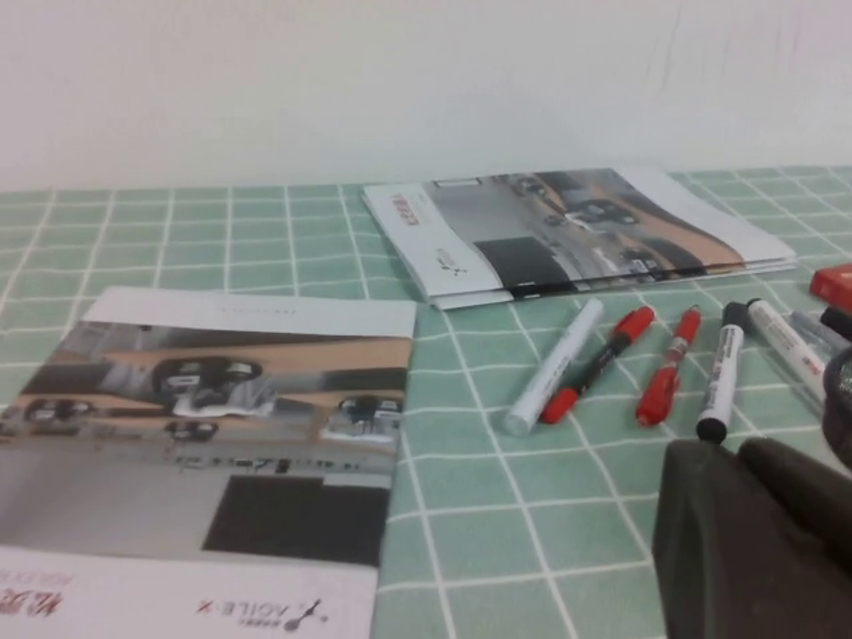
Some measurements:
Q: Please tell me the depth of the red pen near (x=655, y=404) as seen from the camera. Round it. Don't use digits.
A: eighteen inches
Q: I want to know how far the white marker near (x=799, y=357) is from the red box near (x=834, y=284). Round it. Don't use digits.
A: four inches
